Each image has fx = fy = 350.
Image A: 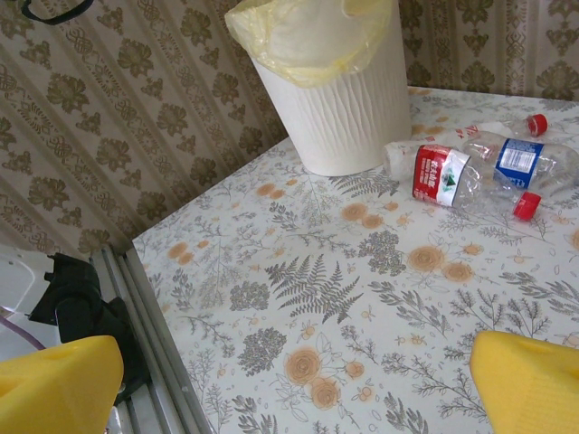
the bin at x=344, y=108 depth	53 centimetres
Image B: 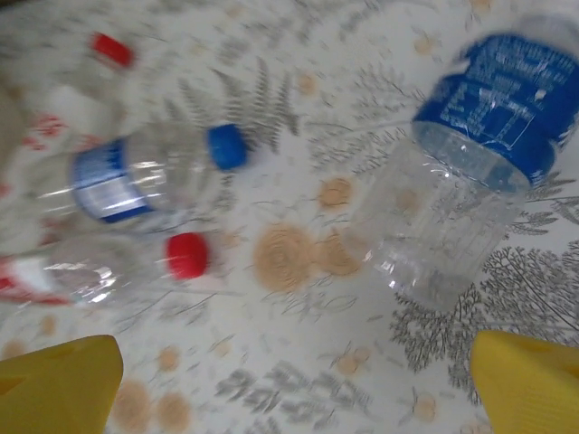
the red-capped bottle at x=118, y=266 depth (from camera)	26 centimetres
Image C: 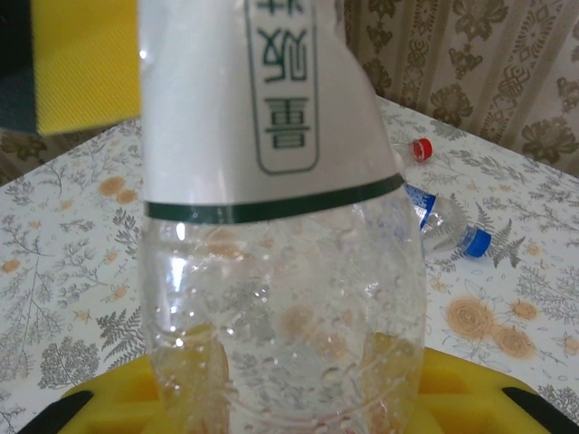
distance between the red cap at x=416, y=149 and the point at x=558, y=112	18 centimetres
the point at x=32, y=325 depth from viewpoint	39 centimetres
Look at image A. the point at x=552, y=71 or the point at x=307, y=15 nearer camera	The point at x=307, y=15
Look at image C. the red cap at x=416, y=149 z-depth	49 centimetres
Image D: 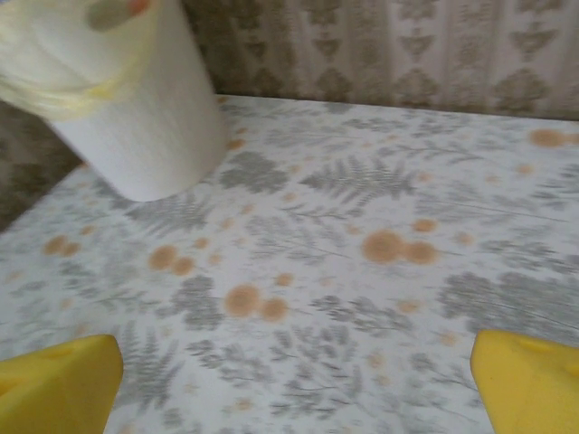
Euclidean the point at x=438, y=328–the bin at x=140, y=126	41 centimetres
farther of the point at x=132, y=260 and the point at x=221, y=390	The point at x=132, y=260
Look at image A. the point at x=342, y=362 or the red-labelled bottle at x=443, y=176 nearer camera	The point at x=342, y=362
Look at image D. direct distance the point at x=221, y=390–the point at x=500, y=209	36 centimetres
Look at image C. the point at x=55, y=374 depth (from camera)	35 centimetres
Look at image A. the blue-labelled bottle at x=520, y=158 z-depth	43 centimetres
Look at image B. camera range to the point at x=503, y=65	14 centimetres
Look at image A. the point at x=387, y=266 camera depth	45 centimetres
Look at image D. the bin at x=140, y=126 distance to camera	44 centimetres
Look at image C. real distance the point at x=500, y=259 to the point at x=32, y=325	53 centimetres
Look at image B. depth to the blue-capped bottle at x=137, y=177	23 centimetres
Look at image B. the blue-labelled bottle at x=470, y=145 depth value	15 centimetres
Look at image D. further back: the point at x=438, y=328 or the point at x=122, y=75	The point at x=122, y=75
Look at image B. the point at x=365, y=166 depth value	22 centimetres
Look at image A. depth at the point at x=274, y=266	52 centimetres
